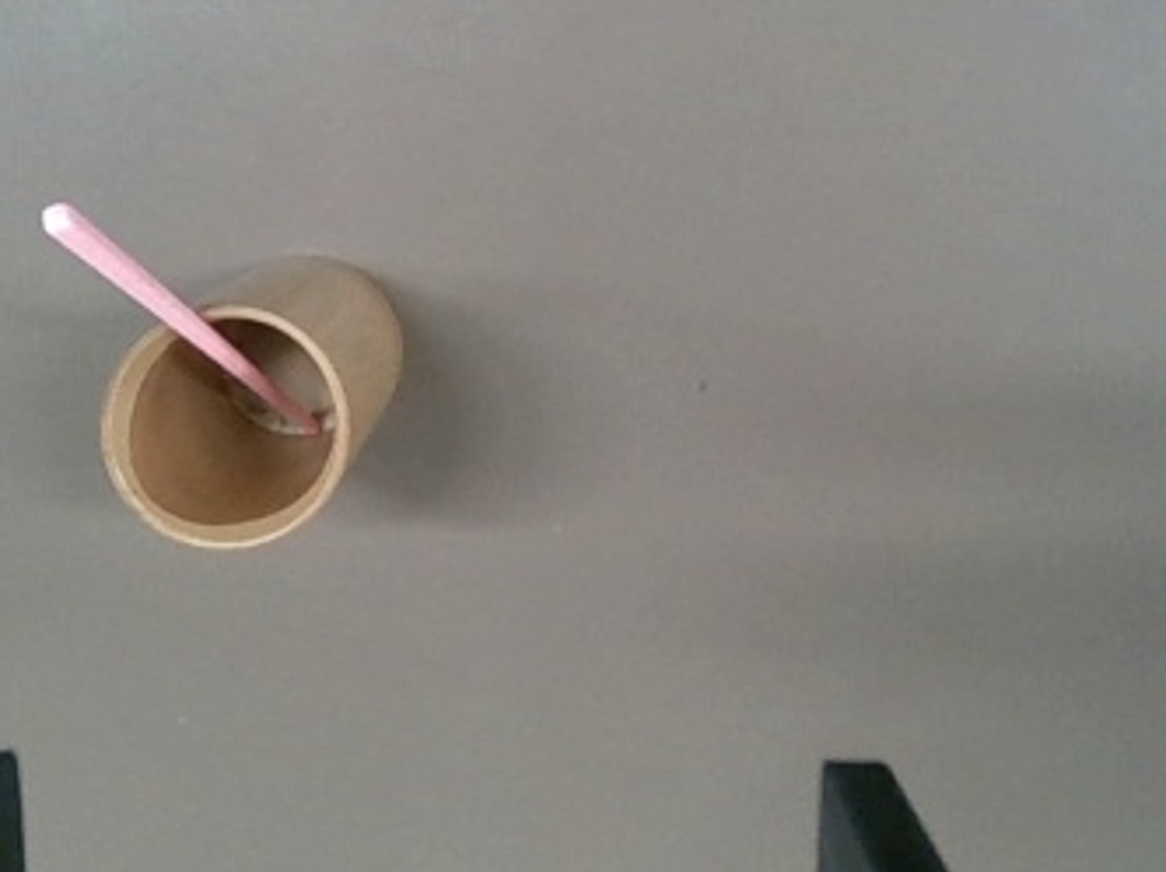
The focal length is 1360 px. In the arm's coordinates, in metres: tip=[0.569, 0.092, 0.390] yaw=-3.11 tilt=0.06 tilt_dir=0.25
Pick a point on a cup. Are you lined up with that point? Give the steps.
Cup: at (201, 453)
Going straight down, the gripper lands at: (546, 321)
Gap right in the picture ≈ -0.125 m
Gap up in the picture ≈ -0.038 m
Picture right, in the arm's axes = (cos(yaw), sin(yaw)) = (cos(-3.11), sin(-3.11)) = (-1.000, -0.032)
Picture up, in the arm's axes = (-sin(yaw), cos(yaw)) = (0.032, -1.000)
Move = gap right * picture right + gap up * picture up = -0.125 * (-1.000, -0.032) + (-0.038) * (0.032, -1.000) = (0.124, 0.042) m
Target = tip + move = (0.569, 0.092) + (0.124, 0.042) = (0.693, 0.134) m
Distance to move = sqrt(0.124^2 + 0.042^2) = 0.131 m
Lined up (within 0.02 m)? 0.131 >= 0.02, so no
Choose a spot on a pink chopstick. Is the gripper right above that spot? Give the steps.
Pink chopstick: at (68, 225)
Going straight down, the gripper lands at: (546, 321)
Gap right in the picture ≈ -0.111 m
Gap up in the picture ≈ 0.057 m
Picture right, in the arm's axes = (cos(yaw), sin(yaw)) = (cos(-3.11), sin(-3.11)) = (-1.000, -0.032)
Picture up, in the arm's axes = (-sin(yaw), cos(yaw)) = (0.032, -1.000)
Move = gap right * picture right + gap up * picture up = -0.111 * (-1.000, -0.032) + 0.057 * (0.032, -1.000) = (0.113, -0.053) m
Target = tip + move = (0.569, 0.092) + (0.113, -0.053) = (0.682, 0.039) m
Distance to move = sqrt(0.113^2 + (-0.053)^2) = 0.125 m
Lined up (within 0.02 m)? 0.125 >= 0.02, so no
